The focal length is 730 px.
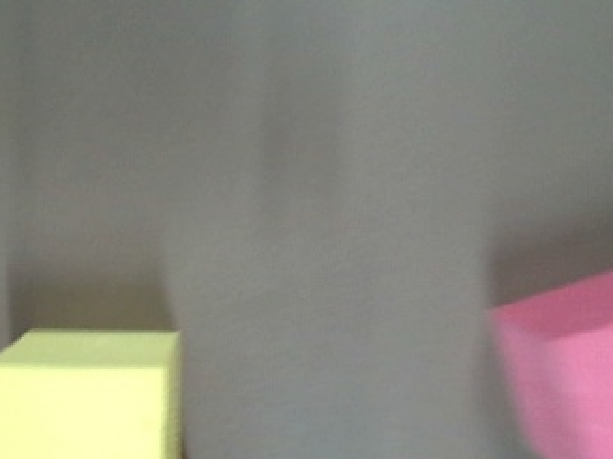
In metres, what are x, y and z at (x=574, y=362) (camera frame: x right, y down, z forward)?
(0.085, 0.043, 0.245)

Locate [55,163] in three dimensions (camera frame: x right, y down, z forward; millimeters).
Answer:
(-101, -27, 283)

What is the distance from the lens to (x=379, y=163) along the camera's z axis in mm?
296

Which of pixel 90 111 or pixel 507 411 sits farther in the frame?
pixel 507 411

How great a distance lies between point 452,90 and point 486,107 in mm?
15

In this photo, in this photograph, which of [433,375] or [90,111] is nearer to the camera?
[90,111]

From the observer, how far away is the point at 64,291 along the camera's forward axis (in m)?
0.287

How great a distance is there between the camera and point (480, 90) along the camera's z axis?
0.978ft

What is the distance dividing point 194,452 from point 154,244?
8.8 centimetres

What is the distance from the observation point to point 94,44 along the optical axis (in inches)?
11.10

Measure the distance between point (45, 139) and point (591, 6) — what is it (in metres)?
0.221

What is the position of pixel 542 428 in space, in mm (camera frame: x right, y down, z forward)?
(88, 75, 285)

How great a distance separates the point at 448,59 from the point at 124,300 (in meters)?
0.161

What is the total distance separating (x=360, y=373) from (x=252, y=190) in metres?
0.087

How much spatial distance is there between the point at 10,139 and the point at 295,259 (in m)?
0.125

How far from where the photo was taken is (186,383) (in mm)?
294

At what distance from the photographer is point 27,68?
0.918ft

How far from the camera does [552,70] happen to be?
11.83 inches

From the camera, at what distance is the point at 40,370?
8.45 inches

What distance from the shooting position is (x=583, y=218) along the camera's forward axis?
0.306m
